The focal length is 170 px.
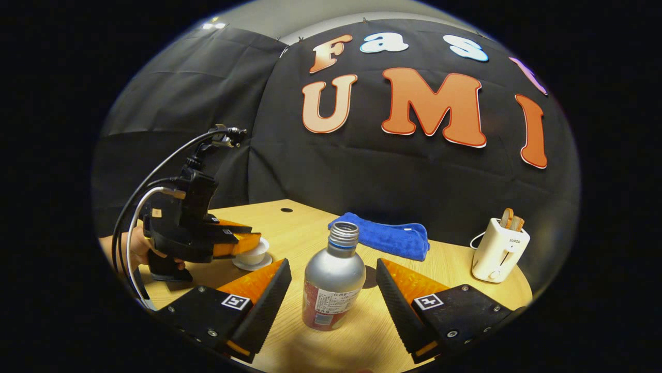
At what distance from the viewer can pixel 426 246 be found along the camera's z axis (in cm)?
42.5

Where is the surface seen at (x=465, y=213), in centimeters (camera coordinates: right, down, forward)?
(41.1, 8.0, 39.9)

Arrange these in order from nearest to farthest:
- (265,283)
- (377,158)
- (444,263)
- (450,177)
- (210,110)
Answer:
(265,283) < (444,263) < (450,177) < (377,158) < (210,110)

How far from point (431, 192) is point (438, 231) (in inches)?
6.32

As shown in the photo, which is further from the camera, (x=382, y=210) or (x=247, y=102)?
(x=247, y=102)

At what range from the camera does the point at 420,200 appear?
1.585 ft

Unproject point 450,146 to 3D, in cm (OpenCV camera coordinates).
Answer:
(33.3, -14.4, 37.9)

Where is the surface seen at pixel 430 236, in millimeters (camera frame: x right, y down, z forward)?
(337, 179, 494)

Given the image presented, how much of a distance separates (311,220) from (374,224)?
0.22 m

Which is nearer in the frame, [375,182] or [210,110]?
[375,182]

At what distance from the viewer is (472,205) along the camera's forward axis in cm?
37.5

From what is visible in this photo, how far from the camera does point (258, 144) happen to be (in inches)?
33.66

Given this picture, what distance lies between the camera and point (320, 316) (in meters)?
0.13

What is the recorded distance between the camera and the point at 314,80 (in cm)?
63.9

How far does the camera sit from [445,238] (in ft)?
1.52

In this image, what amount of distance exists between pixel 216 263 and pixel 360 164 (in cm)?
54.4

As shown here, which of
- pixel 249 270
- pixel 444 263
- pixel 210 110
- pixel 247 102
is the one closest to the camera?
pixel 249 270

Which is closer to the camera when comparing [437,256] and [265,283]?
[265,283]

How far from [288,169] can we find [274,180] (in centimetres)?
11.5

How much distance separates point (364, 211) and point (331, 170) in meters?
0.22

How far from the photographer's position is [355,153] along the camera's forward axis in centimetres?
57.7

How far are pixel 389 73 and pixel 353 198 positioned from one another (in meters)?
0.55

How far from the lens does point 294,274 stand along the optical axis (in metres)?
0.28
